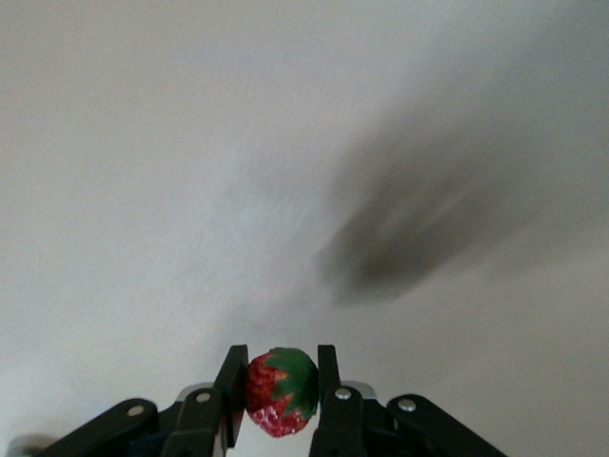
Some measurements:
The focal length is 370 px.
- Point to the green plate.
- This photo doesn't show any green plate.
